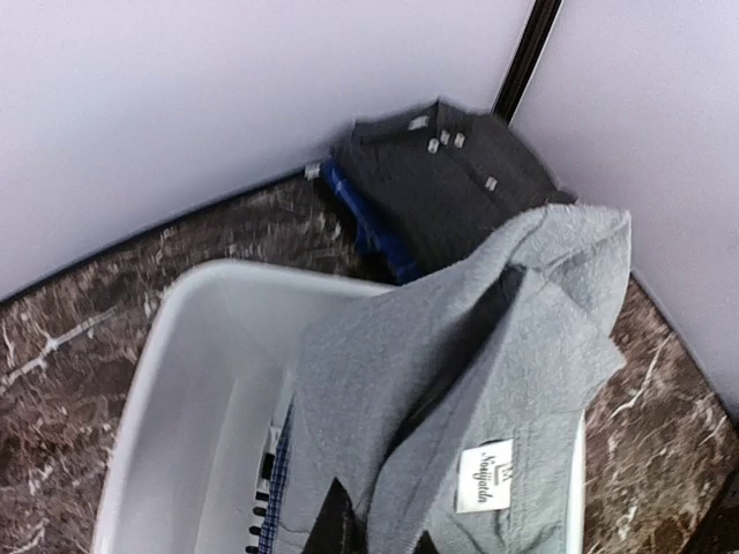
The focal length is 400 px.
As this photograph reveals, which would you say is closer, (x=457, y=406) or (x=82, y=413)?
(x=457, y=406)

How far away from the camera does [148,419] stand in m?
0.202

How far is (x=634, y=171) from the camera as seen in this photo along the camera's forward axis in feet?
1.672

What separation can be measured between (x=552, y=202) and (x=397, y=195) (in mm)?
197

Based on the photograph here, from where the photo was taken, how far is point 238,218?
1.585ft

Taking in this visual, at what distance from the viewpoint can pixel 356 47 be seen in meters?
0.432

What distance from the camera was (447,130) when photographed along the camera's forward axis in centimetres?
46.1

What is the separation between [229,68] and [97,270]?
0.954ft

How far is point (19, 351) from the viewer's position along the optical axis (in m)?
0.352

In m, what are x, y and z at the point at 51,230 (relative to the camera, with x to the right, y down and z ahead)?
(-0.377, -0.059, 0.381)

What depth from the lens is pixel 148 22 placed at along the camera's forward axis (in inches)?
10.96

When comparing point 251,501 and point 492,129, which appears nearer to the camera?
point 251,501

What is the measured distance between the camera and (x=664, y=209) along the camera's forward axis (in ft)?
1.586

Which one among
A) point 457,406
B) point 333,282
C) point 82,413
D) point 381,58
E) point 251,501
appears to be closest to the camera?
point 457,406

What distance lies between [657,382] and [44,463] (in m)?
0.750

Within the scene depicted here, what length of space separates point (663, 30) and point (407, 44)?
1.232 ft

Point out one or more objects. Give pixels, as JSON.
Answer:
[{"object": "white neck label", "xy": [485, 476]}]

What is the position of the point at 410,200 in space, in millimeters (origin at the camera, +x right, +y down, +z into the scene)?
(53, -81, 402)
